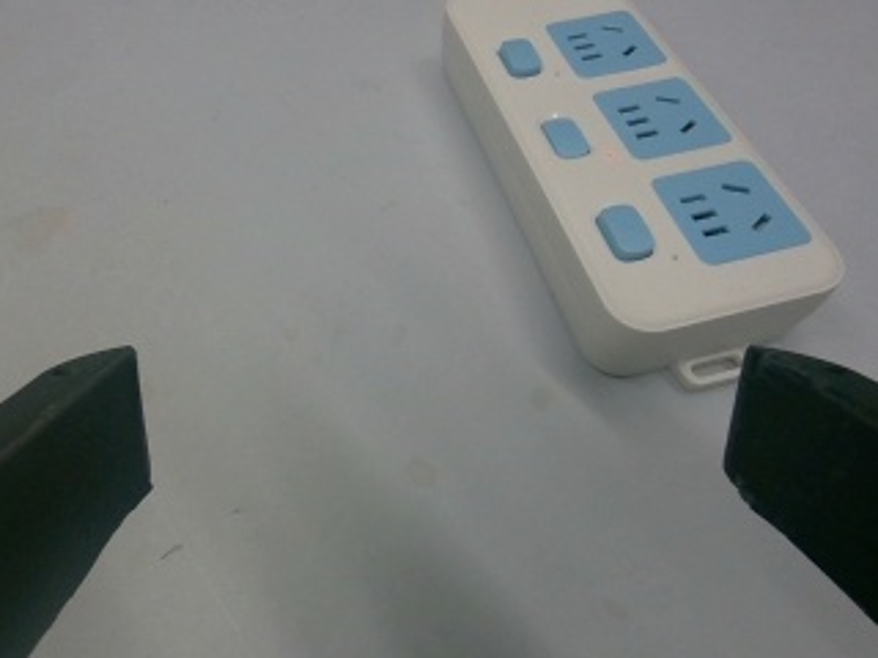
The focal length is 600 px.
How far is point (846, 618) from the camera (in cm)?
14.4
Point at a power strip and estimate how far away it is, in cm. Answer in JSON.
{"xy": [635, 179], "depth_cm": 18.2}
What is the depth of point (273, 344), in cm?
19.1
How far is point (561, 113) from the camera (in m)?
0.199
